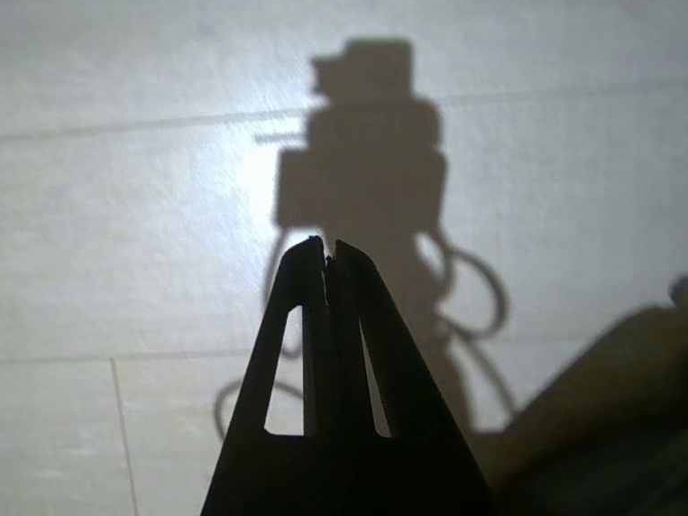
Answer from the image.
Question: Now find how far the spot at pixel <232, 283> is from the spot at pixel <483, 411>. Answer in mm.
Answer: Approx. 250 mm.

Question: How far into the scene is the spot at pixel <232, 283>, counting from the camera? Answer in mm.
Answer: Approx. 495 mm.

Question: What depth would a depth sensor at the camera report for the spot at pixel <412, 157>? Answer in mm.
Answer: Approx. 482 mm.

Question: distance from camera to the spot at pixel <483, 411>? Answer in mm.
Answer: Approx. 530 mm.

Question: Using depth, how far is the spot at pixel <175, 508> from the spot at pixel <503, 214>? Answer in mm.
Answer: Approx. 404 mm.

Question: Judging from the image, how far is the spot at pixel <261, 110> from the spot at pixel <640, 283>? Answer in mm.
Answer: Approx. 342 mm.

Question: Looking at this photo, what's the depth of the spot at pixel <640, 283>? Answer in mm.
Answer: Approx. 512 mm.

